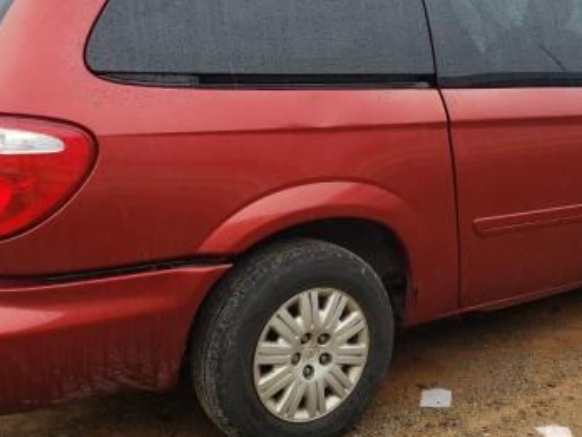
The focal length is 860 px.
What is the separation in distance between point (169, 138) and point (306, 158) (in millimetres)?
457

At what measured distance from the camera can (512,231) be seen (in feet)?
10.7

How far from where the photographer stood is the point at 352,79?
2.82m

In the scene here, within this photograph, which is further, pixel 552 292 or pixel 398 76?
pixel 552 292

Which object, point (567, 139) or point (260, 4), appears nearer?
point (260, 4)

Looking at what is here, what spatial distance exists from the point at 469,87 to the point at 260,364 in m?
1.23

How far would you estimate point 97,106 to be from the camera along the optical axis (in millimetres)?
2376

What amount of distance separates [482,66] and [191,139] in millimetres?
1220

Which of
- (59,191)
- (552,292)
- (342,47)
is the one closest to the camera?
(59,191)

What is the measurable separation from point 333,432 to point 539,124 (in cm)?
137

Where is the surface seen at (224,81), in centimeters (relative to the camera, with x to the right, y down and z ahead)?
(-20, -41, 259)

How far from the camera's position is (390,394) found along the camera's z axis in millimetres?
3368

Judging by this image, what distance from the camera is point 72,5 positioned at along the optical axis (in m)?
2.43

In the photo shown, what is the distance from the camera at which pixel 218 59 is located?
2587mm

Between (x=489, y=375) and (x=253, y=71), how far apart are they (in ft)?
5.54

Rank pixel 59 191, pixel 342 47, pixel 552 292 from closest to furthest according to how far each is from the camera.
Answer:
1. pixel 59 191
2. pixel 342 47
3. pixel 552 292

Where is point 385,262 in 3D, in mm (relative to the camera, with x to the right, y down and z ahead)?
(342, 157, 3096)

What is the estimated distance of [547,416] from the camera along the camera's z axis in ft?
10.4

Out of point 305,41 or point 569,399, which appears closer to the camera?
point 305,41

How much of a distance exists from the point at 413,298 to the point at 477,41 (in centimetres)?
97

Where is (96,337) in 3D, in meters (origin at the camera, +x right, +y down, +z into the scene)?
(-0.55, 0.34, 2.49)

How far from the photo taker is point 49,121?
2.32 meters

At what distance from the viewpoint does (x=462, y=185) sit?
3.05 m
